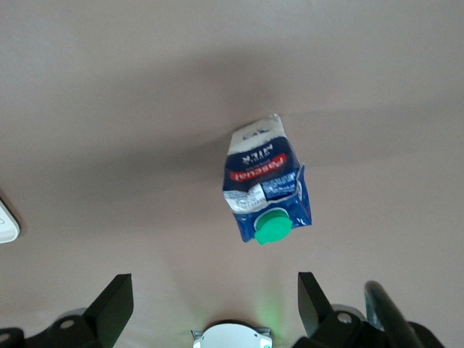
[request] Before I do anything, I need to know how wide the green cap is.
[reply] 1.3 inches
[request] Find the depth of the green cap.
[reply] 9.7 inches
